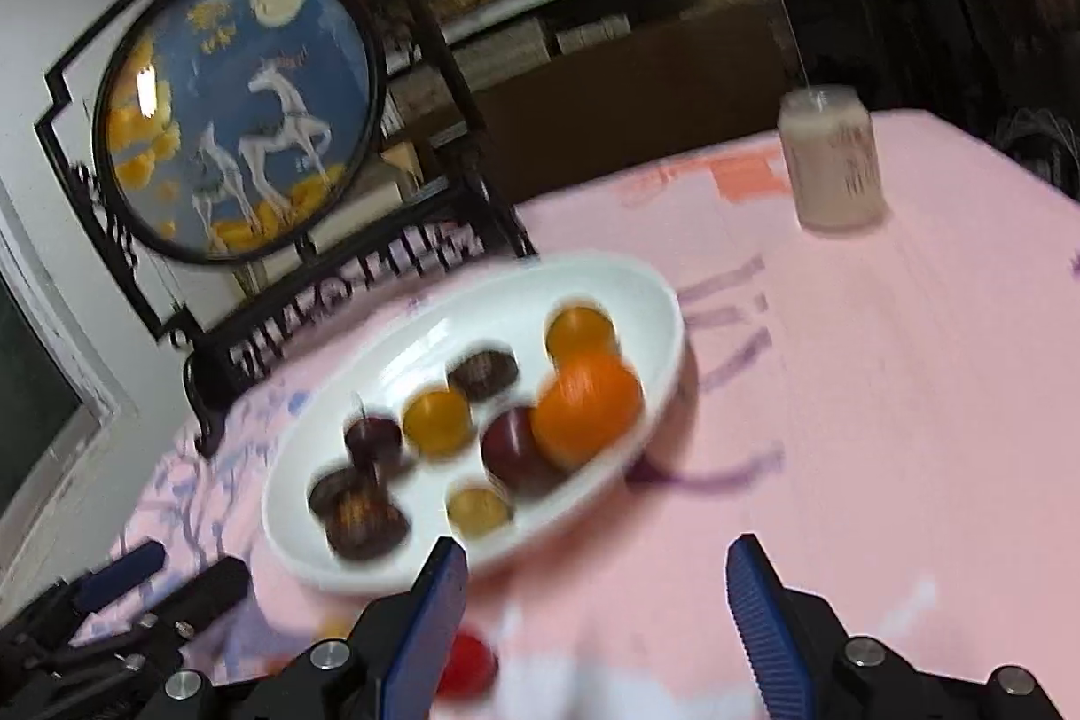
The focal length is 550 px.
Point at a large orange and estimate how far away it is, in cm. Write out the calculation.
Pixel: (590, 403)
Edge pixels: (540, 448), (627, 367)
Apparent size = √((627 − 540)² + (448 − 367)²) = 119 px
True size ≈ 4.5 cm
Distance = focal length × true size / apparent size = 550 × 4.5 / 119 = 20.8 cm
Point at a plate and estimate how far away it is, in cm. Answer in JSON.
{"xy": [507, 311], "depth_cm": 37.3}
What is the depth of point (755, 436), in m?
0.23
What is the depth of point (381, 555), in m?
0.23
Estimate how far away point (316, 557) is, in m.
0.24
